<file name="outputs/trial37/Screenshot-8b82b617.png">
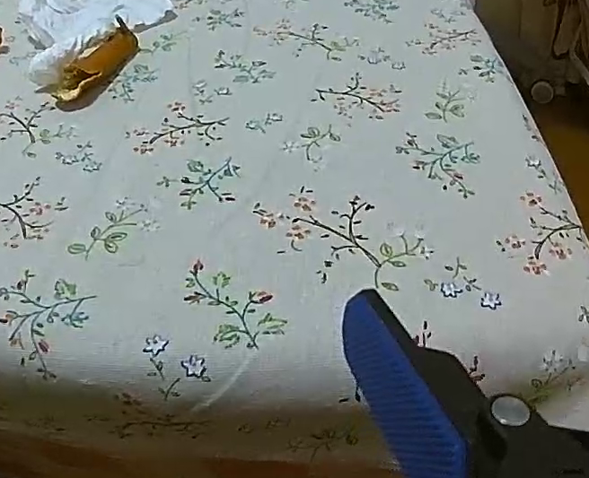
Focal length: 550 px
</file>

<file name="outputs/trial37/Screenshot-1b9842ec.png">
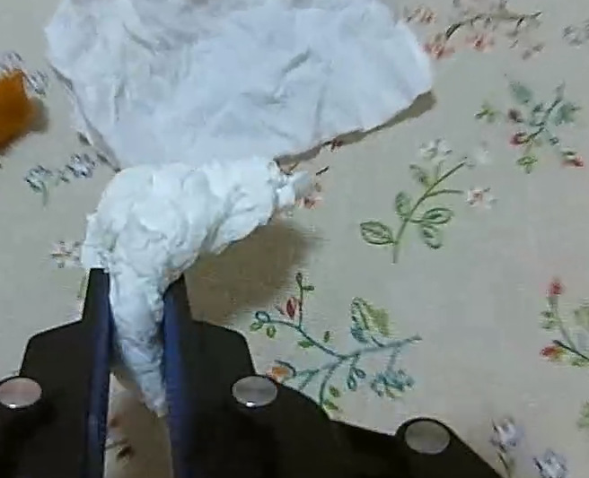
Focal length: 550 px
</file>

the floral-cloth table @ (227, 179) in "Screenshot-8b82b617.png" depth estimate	28.4 centimeters
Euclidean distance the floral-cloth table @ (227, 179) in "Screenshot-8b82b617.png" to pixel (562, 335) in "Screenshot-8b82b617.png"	18.2 centimeters
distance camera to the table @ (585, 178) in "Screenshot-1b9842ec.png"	17.3 centimeters
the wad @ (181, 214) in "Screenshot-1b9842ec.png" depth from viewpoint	11.8 centimeters
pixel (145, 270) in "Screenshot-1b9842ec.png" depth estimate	11.0 centimeters
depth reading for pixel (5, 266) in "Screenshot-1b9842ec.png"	15.4 centimeters
